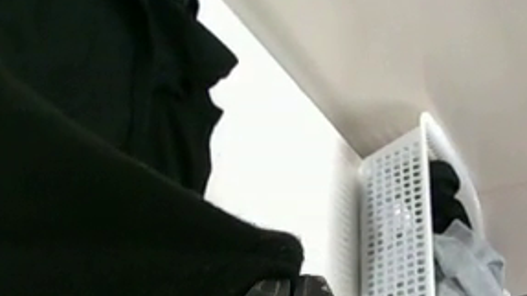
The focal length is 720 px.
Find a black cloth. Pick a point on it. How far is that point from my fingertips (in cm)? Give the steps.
Where the fingertips would meet: at (290, 290), depth ≈ 14.9 cm
Black cloth: at (443, 177), depth ≈ 94.8 cm
Forward = object depth - fingertip depth = 94.8 - 14.9 = 79.9 cm
Right of the fingertips ≈ 17.7 cm
Down from the fingertips ≈ -6.0 cm
Straight-line distance = √(forward² + right² + down²) = √(79.9² + 17.7² + (-6.0)²) = 82.1 cm
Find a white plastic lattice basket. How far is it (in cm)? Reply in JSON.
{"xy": [397, 282], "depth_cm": 81.5}
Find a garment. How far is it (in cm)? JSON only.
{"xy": [470, 273], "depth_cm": 89.8}
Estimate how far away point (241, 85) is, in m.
0.70
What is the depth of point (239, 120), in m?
0.69
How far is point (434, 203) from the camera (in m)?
0.93
